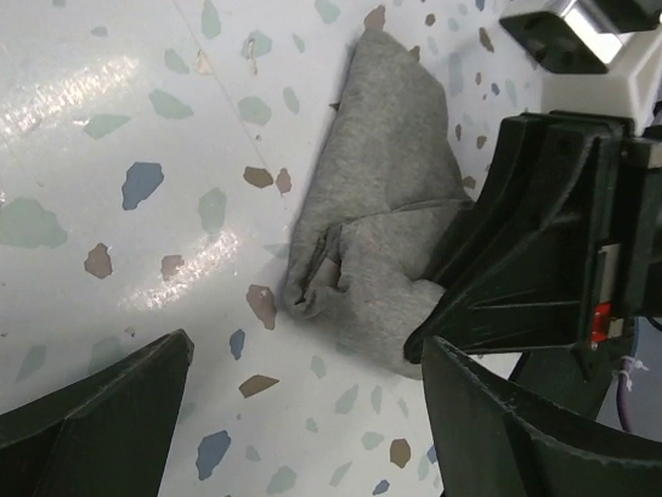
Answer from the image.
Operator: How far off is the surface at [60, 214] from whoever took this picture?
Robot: 14.6 cm
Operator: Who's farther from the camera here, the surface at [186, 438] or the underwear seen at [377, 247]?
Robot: The underwear seen at [377, 247]
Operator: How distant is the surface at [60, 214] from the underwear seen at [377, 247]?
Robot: 12.9 cm
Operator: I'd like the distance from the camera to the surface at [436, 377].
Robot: 12.9 cm
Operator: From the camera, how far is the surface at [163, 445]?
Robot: 12.3 cm
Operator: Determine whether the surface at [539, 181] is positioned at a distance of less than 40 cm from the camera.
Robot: Yep
